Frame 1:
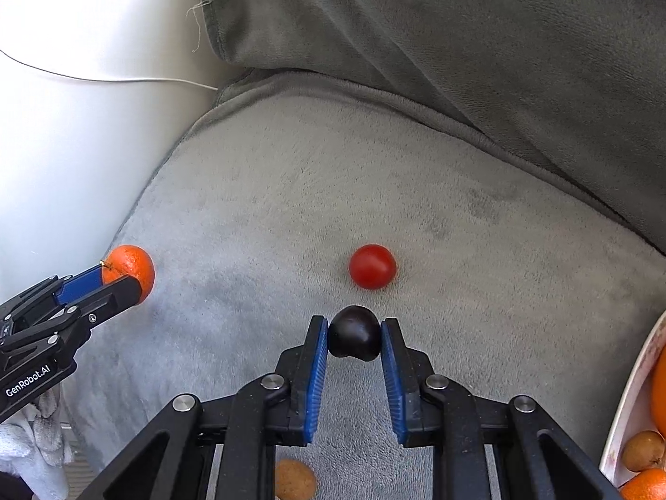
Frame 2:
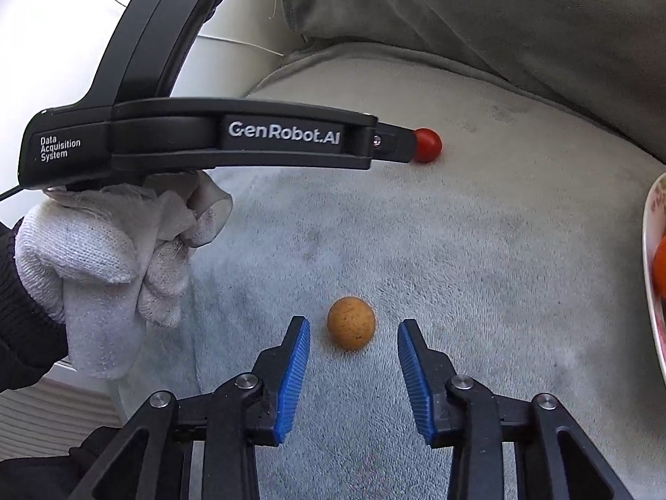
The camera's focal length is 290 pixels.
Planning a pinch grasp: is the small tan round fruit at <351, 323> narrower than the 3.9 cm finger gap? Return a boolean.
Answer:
true
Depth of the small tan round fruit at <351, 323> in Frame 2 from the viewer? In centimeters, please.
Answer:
14.2 cm
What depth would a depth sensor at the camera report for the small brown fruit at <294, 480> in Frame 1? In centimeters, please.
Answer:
11.4 cm
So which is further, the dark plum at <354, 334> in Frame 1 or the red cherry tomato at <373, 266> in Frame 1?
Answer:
the red cherry tomato
